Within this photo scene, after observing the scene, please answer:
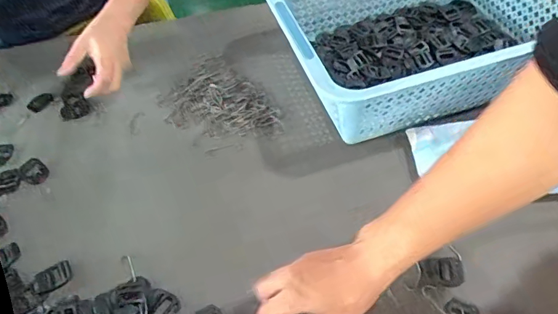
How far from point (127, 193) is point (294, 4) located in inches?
14.70

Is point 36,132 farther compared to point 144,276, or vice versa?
point 36,132

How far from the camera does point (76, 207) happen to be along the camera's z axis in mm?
524

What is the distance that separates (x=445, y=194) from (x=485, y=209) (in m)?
0.03

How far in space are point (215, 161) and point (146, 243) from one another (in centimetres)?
13.5

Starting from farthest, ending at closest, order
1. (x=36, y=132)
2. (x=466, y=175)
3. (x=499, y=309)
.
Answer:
(x=36, y=132) → (x=499, y=309) → (x=466, y=175)

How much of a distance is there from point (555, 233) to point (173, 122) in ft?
1.60

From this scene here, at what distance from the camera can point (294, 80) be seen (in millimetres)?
647

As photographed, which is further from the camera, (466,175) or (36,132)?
(36,132)

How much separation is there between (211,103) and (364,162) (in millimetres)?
235

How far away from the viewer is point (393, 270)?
1.118 feet

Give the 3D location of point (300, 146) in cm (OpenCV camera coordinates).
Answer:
(2.9, -1.4, 57.3)

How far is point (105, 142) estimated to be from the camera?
0.60 meters

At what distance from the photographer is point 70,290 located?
460 mm

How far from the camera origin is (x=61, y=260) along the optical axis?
0.48 m

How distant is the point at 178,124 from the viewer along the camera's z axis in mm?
606

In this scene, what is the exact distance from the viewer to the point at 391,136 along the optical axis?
1.852 feet

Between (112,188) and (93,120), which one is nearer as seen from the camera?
(112,188)

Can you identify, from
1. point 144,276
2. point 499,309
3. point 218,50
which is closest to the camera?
point 499,309

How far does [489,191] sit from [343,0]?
468mm

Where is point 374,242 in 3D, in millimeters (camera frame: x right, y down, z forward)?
(78, 70, 349)

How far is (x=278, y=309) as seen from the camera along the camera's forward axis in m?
0.37

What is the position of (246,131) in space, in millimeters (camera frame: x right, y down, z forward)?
(-45, -35, 591)
